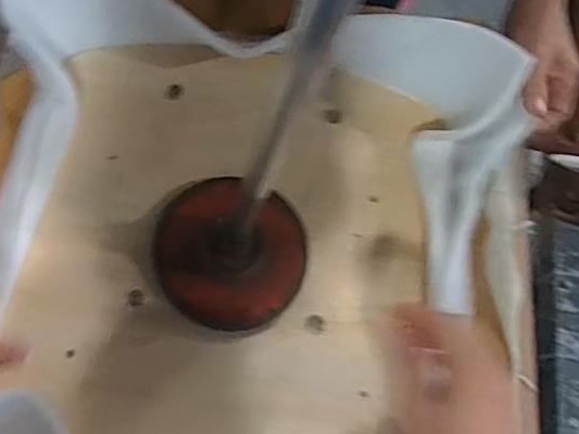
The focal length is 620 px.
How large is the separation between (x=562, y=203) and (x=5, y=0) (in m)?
0.87

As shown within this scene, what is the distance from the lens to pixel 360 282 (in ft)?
2.04

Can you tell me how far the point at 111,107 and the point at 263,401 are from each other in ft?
1.06

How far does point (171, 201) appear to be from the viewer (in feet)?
1.97

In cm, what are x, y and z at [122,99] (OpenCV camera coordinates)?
(-17.5, -12.3, 63.1)

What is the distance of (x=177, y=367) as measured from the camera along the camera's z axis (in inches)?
22.40

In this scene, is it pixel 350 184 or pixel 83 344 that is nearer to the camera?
pixel 83 344

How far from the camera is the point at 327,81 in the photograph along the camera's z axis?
65.9 centimetres

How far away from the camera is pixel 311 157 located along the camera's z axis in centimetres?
64.6

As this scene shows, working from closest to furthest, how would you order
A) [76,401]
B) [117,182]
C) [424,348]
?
[424,348]
[76,401]
[117,182]

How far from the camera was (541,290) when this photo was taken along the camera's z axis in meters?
1.06

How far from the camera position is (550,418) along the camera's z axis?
0.98m

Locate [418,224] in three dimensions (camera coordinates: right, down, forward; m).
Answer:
(0.128, 0.006, 0.647)

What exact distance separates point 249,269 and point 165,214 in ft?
0.32

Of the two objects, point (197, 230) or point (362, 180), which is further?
point (362, 180)

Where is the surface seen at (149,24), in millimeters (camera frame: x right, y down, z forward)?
(-155, -213, 661)

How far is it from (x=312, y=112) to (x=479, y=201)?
18.7 cm

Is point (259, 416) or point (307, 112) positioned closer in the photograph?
point (259, 416)

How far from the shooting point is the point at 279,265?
1.936 feet

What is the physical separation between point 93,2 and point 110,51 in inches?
2.11

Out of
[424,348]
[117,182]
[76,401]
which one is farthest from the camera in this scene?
[117,182]

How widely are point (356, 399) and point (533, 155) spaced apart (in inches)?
24.65

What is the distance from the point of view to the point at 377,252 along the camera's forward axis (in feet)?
2.08
